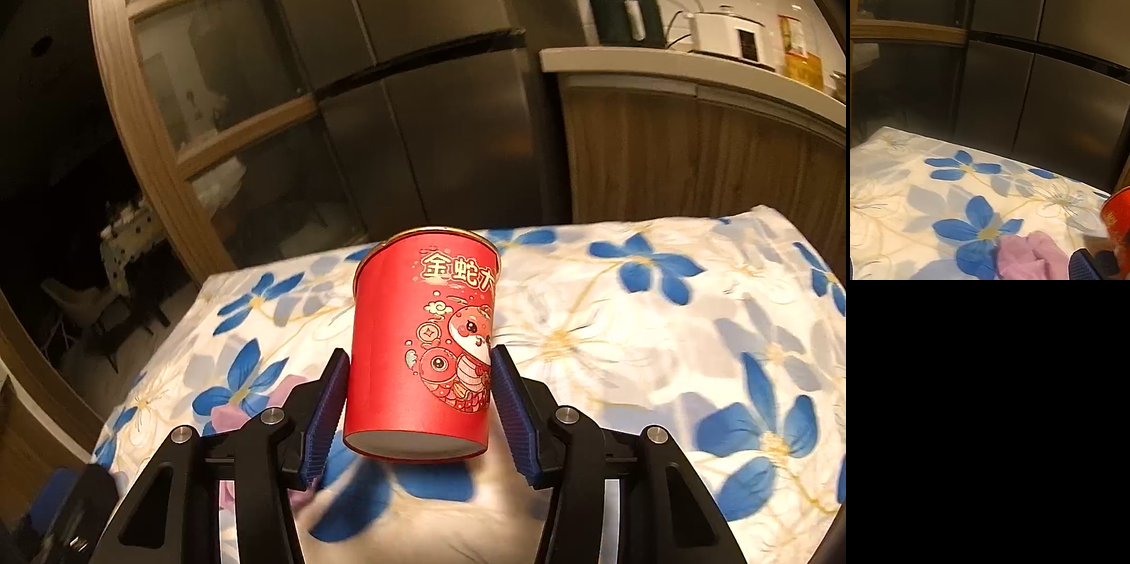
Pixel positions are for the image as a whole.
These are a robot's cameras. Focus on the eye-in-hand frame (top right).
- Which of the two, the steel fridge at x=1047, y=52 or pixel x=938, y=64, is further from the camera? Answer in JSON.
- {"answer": "pixel x=938, y=64"}
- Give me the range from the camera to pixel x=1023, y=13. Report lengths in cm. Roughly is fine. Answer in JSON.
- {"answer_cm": 86}
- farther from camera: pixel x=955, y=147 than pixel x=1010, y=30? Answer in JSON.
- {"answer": false}
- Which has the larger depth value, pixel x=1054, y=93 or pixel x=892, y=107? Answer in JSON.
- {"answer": "pixel x=892, y=107"}
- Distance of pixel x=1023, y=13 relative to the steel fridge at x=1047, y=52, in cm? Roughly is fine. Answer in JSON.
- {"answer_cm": 18}
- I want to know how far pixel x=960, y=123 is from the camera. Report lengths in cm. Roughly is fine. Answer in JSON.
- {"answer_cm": 117}
